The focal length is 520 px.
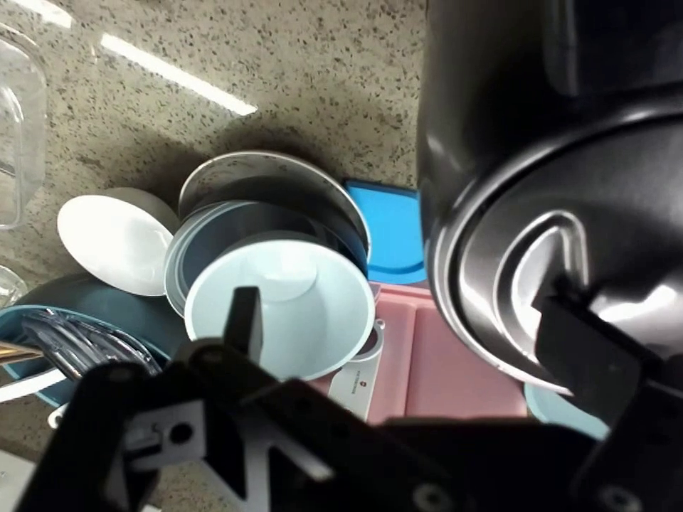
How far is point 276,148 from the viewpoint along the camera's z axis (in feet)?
1.432

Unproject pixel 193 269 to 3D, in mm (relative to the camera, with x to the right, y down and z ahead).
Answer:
(-124, 12, 427)

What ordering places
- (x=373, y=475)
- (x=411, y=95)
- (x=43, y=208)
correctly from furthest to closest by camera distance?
(x=43, y=208)
(x=411, y=95)
(x=373, y=475)

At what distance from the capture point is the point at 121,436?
0.088 meters

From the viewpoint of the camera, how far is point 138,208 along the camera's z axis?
0.438 m

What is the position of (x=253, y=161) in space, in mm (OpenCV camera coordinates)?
(-70, -75, 413)

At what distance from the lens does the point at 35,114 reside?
1.483 ft

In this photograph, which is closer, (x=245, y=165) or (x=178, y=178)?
(x=245, y=165)

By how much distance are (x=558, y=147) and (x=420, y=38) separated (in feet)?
0.848

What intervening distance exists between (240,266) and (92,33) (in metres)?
0.214

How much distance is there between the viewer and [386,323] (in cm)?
50.7

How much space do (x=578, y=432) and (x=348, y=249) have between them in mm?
314

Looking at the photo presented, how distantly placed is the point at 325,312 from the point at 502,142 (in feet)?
1.139

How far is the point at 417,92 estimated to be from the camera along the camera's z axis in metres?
0.381

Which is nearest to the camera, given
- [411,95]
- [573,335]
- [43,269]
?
[573,335]

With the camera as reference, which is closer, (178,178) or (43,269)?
(178,178)

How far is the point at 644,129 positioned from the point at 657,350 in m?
0.067

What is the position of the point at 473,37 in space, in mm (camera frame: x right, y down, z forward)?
(40, -66, 161)

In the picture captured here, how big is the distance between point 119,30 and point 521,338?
37.2cm

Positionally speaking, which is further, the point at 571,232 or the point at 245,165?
the point at 245,165

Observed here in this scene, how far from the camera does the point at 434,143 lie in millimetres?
169

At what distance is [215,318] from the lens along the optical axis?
0.423 metres

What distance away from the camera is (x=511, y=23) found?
146 mm
